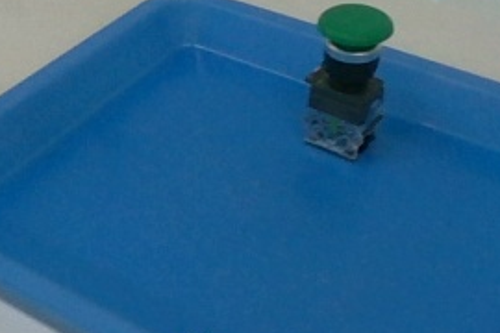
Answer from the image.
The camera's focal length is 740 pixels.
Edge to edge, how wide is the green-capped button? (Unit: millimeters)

~37 mm

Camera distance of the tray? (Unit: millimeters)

~386 mm

